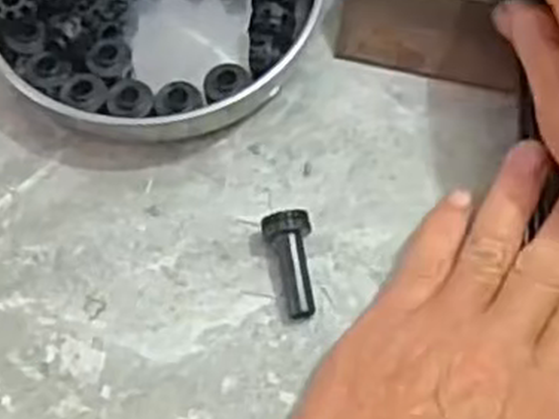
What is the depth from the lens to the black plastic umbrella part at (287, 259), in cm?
35.6
